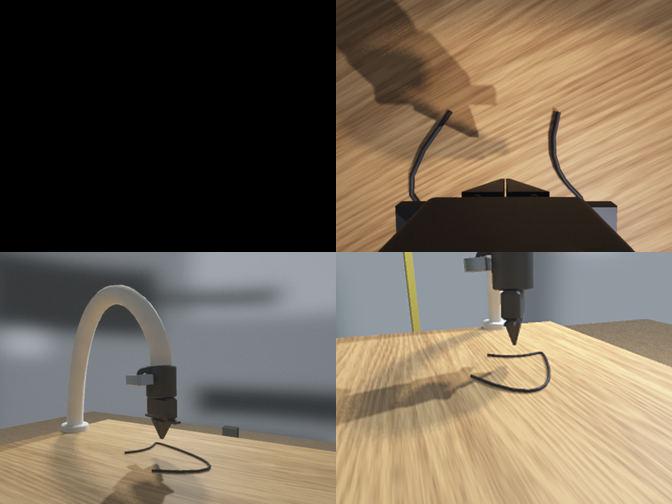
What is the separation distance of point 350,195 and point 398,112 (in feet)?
0.440

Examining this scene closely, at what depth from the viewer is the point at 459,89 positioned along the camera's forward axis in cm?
17.4

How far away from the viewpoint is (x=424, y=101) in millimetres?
176

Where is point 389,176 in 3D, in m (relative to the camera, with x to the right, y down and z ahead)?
(-0.153, 0.067, 0.184)

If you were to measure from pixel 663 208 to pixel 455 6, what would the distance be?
0.365 meters

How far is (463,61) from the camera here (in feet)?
0.564

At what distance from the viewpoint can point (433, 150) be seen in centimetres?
18.0

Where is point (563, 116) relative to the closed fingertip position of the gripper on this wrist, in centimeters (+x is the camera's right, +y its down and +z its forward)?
(7.3, -6.6, 3.8)

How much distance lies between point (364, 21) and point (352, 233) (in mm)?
281

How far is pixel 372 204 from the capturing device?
0.188 meters

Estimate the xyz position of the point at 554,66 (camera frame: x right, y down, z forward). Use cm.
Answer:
(6.1, -7.3, 17.0)

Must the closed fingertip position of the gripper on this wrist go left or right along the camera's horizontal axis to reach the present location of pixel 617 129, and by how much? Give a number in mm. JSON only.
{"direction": "right", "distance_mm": 141}

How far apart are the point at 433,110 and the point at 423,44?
0.082 meters

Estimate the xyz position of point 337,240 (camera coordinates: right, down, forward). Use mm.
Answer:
(-231, 159, 193)

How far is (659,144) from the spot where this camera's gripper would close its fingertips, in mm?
199

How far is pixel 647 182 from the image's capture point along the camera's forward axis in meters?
0.177

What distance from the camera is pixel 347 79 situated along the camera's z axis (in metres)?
0.177

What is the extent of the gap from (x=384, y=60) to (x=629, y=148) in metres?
0.328

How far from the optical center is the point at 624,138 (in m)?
0.174

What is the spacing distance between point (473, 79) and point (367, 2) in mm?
160

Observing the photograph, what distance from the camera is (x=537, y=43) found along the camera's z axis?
0.552 ft
